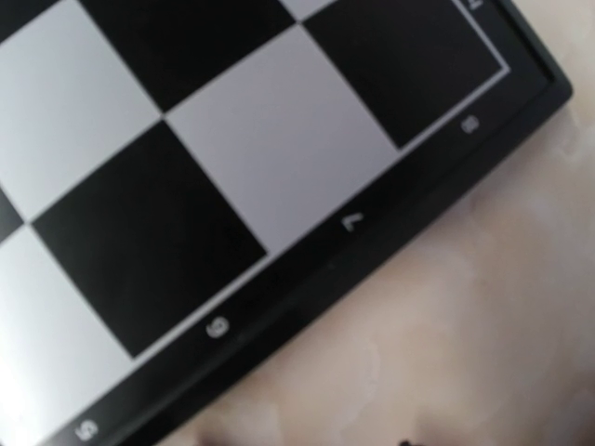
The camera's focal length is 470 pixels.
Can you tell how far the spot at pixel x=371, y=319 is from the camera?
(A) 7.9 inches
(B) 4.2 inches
(B)
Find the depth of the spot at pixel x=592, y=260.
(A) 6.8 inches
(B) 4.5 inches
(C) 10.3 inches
(B)
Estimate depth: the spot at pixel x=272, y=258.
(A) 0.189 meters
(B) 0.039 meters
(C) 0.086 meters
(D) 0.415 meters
(C)
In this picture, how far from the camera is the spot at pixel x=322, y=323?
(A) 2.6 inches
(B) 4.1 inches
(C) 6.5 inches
(B)
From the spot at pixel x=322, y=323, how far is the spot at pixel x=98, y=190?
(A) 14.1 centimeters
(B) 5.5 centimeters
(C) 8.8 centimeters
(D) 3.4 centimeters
(B)
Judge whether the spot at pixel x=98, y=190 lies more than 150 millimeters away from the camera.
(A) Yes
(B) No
(B)
